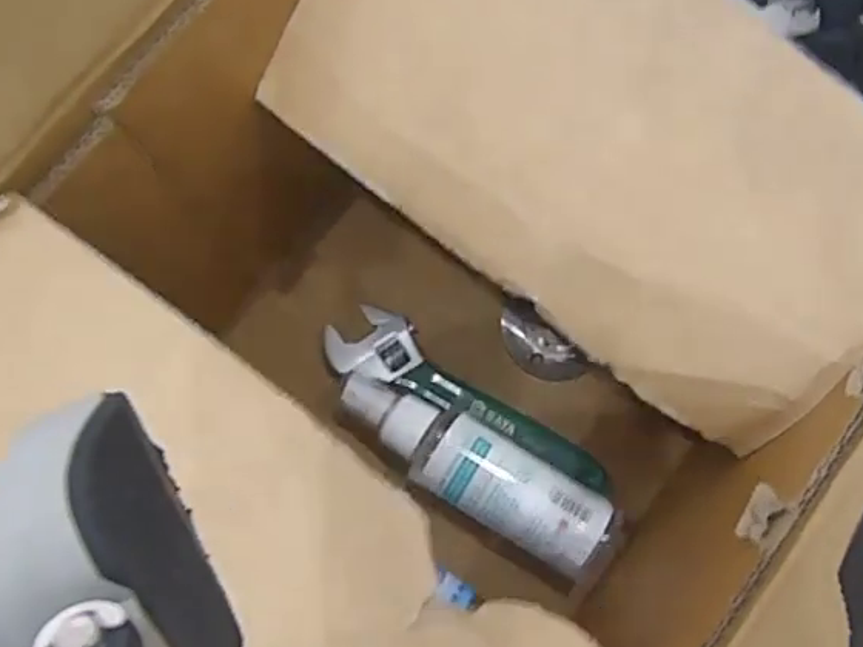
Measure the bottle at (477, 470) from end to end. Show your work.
Actual span: about 13.6 cm
Edge pixels: (344, 387), (606, 551)
Span in the image = sqrt((606 - 344)^2 + (551 - 387)^2) = 309 px
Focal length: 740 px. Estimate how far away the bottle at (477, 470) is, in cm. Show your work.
Distance = focal length * actual span / span in the image = 740 * 13.6 / 309 = 32.6 cm
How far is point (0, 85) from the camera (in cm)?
19.2
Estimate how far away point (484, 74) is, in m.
0.26
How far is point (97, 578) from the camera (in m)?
0.08
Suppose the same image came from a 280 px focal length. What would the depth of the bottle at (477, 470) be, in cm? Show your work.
Distance = focal length * actual span / span in the image = 280 * 13.6 / 309 = 12.3 cm
